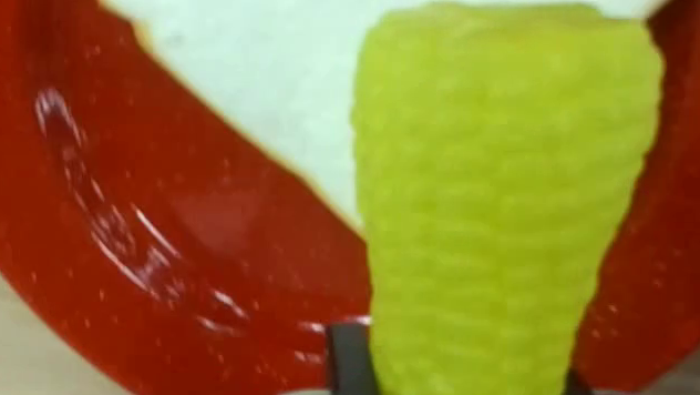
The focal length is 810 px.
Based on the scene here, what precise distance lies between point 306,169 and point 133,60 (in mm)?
68

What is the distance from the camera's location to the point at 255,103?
0.21m

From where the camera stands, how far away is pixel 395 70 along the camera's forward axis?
0.376ft

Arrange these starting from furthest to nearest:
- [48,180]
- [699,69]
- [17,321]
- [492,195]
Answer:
[17,321] > [48,180] > [699,69] > [492,195]

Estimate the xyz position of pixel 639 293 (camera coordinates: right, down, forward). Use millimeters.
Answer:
(82, 28, 235)

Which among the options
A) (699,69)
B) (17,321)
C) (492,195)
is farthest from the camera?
(17,321)

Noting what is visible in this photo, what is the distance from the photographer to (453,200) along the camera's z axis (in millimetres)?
116

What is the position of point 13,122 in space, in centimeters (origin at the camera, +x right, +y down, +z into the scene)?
(-10.1, -2.3, 24.2)

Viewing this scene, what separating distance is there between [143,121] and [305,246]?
64 mm

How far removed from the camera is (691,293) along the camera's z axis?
22.9 cm

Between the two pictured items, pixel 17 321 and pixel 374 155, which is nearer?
pixel 374 155

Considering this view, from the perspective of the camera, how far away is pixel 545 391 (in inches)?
5.16

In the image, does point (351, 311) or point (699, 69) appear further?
point (351, 311)

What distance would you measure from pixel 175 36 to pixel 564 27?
11.8 centimetres

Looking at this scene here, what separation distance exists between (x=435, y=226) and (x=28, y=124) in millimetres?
168

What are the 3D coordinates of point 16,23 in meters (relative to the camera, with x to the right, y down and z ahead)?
(-0.095, -0.049, 0.230)

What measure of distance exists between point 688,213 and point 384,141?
13.8cm

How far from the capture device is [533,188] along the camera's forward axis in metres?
0.11

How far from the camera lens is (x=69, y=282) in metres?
0.26

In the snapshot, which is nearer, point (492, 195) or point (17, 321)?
point (492, 195)

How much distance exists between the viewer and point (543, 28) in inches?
4.42

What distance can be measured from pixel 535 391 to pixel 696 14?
0.399 feet

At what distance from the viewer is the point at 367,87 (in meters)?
0.12
